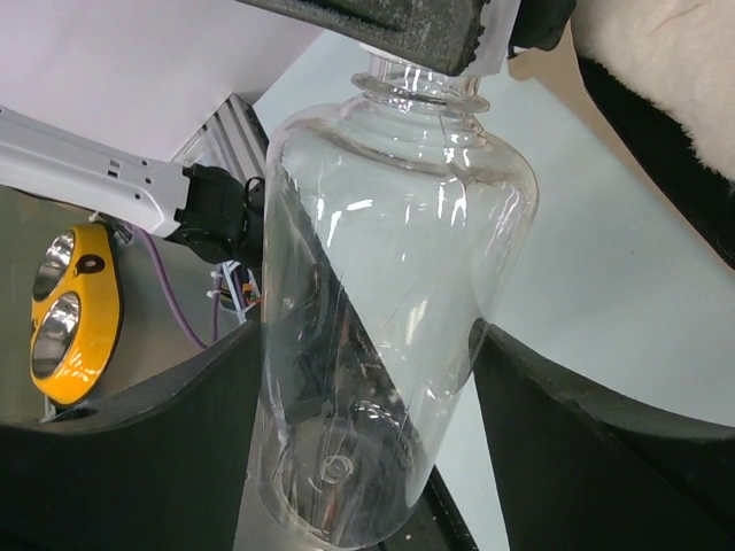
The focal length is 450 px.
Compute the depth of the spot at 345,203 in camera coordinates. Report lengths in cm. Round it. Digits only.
10
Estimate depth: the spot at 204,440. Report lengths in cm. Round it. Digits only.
9
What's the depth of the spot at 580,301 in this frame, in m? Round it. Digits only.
0.37
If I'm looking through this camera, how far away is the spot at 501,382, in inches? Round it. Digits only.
5
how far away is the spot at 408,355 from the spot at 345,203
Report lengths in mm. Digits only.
45
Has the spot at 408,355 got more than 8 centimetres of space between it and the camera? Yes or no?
yes
